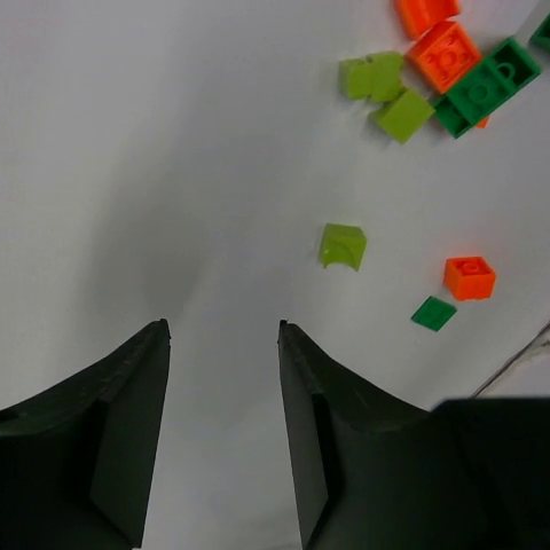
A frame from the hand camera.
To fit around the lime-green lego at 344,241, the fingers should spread two centimetres.
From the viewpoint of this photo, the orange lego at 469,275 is twenty centimetres away.
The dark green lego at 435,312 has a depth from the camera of twenty-two centimetres.
